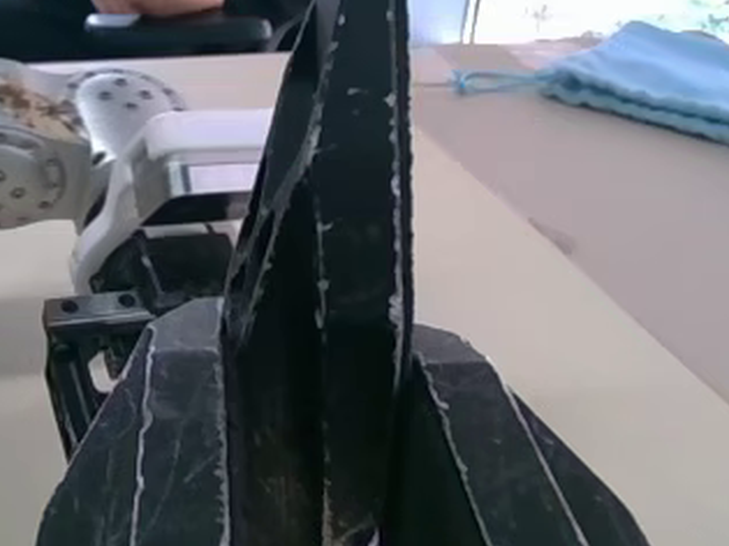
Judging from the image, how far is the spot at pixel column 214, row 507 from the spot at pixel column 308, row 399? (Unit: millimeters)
18 millimetres
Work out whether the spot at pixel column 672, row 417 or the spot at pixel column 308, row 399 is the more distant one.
The spot at pixel column 672, row 417
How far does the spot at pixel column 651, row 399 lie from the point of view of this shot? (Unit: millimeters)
404 millimetres
